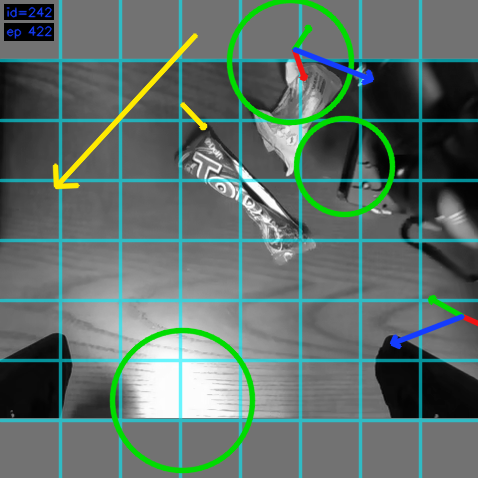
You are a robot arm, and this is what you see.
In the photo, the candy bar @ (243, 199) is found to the right of the gripper.
